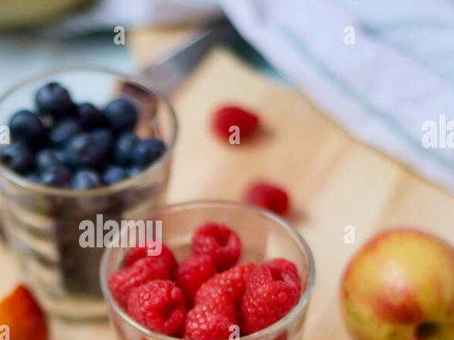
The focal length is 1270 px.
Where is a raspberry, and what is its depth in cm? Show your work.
Pixel: (268, 296)
Endpoints: (244, 333), (288, 262)
Apparent size = sqrt((288 - 244)**2 + (333 - 262)**2) = 84 px
Physical size ~ 3.0 cm
Depth = focal length * physical size / apparent size = 1270 * 3.0 / 84 = 45.4 cm
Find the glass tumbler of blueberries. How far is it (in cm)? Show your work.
Pixel: (74, 176)
Endpoints: (49, 312), (97, 69)
Apparent size = sqrt((97 - 49)**2 + (312 - 69)**2) = 248 px
Physical size ~ 10.6 cm
Depth = focal length * physical size / apparent size = 1270 * 10.6 / 248 = 54.3 cm
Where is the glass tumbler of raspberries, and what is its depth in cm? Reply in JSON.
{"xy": [211, 330], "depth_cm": 44.7}
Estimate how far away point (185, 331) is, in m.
0.454
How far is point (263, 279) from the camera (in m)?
0.452
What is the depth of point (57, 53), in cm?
72.8
